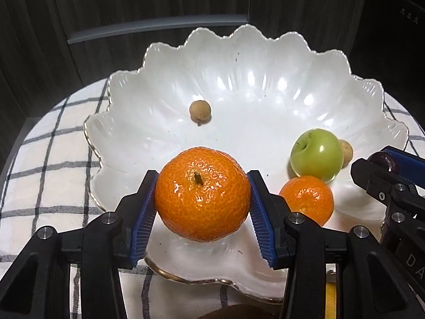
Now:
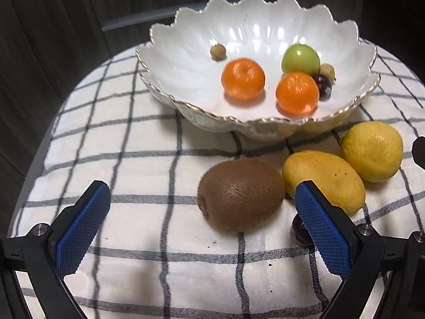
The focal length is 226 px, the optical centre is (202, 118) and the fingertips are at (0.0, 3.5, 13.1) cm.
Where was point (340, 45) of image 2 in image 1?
[358, 111]
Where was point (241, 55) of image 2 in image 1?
[228, 116]
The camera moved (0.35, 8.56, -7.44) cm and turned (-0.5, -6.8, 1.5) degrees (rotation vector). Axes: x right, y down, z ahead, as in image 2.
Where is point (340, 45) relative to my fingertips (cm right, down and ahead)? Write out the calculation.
Same point in image 1: (358, 111)
Lens distortion: large, but it has little effect on this depth
Corrected for the turn = (358, 111) rotated by (0.5, 6.8, -1.5) degrees = (401, 103)
Disparity in x = 401 − 340 = 61 px
Pixels from centre = 401 − 202 = 199 px
Depth = (focal length × move right − pixels from centre × move ahead) ÷ disparity = (226 × 0.35 − 199 × (-7.44)) ÷ 61 = (79.1 − (-1480.56)) ÷ 61 = 1559.66 ÷ 61 = 25.6 cm
Right of the camera ≈ 19.0 cm
Down from the camera ≈ -10.0 cm
Offset = (right, down, depth) − fingertips = (19.0, -10.0, 25.6) − (0.0, 3.5, 13.1) = (19.0, -13.5, 12.5) cm
If I closed now, would that point be between the fingertips? no
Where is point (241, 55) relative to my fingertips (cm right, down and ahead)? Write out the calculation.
Same point in image 1: (228, 116)
Lens distortion: small
Corrected for the turn = (228, 116) rotated by (0.5, 6.8, -1.5) degrees = (256, 113)
Disparity in y = 113 − 55 = 58 px
Pixels from centre = 113 − 118 = -5 px
Depth = (focal length × move down − pixels from centre × move ahead) ÷ disparity = (226 × 8.56 − (-5) × (-7.44)) ÷ 58 = (1934.56 − 37.2) ÷ 58 = 1897.36 ÷ 58 = 32.7 cm
Right of the camera ≈ 5.8 cm
Down from the camera ≈ -9.4 cm
Offset = (right, down, depth) − fingertips = (5.8, -9.4, 32.7) − (0.0, 3.5, 13.1) = (5.8, -12.9, 19.6) cm
If I closed now, would that point be between the fingertips? no
